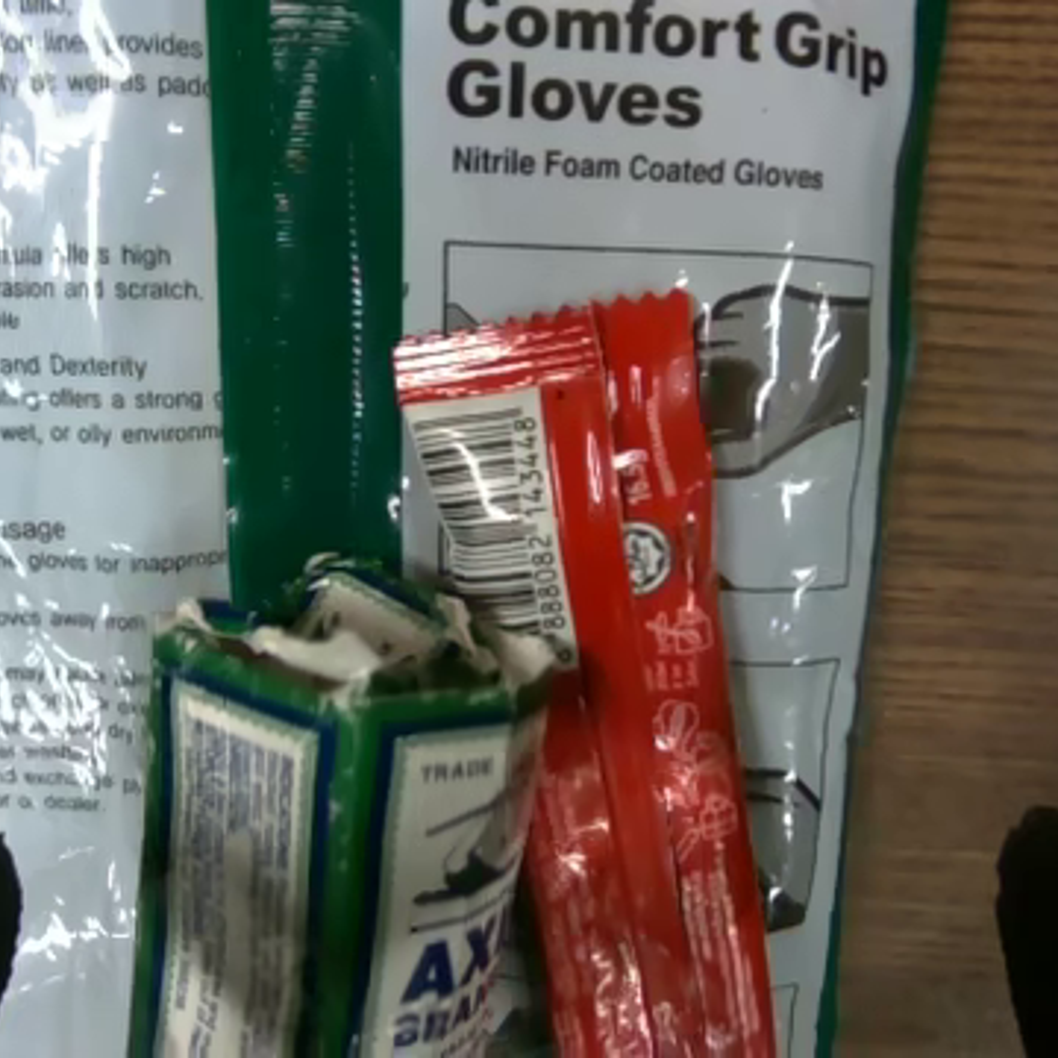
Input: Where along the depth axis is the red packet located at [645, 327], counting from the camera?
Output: Around 10.7 centimetres
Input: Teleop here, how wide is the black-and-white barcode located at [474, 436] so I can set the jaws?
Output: Around 1.3 centimetres
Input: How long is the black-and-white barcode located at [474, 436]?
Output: Around 2.6 centimetres
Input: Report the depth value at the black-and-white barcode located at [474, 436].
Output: Around 10.7 centimetres
